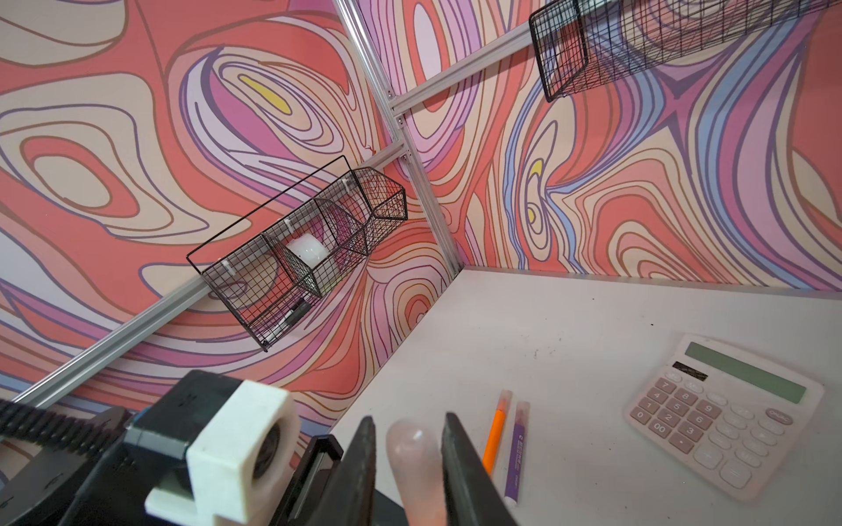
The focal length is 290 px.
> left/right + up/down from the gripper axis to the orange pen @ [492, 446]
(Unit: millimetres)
Move 133 millimetres right and 331 millimetres down.
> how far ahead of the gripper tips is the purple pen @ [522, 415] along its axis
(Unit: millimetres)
Around 244 millimetres forward.
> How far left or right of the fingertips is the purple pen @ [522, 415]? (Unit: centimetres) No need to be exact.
Best guess: 19 centimetres right.
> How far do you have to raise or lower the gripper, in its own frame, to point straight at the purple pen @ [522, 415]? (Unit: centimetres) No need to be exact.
You'd move 32 centimetres down.
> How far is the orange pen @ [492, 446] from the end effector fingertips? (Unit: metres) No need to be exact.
Approximately 0.41 metres.
